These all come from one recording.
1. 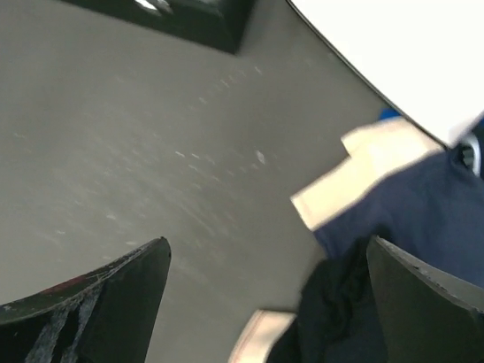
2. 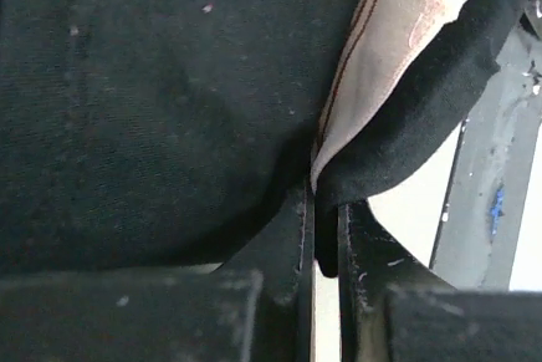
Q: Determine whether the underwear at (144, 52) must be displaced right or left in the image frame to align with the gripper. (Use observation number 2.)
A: right
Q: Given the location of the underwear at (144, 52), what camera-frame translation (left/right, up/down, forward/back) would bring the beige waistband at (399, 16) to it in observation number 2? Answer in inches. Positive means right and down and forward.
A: [-2.2, 0.6, -1.4]
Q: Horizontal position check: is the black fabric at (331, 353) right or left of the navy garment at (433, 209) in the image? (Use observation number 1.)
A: left
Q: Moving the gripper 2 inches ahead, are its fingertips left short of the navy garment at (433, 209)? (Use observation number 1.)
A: yes
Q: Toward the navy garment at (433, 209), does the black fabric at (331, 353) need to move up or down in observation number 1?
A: up
